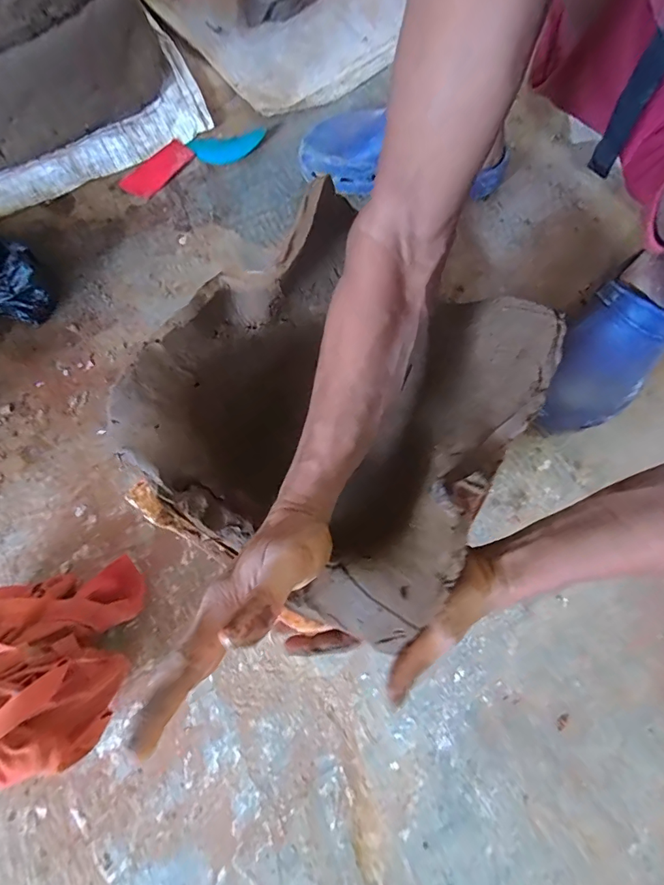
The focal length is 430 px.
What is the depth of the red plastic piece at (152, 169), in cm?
62.5
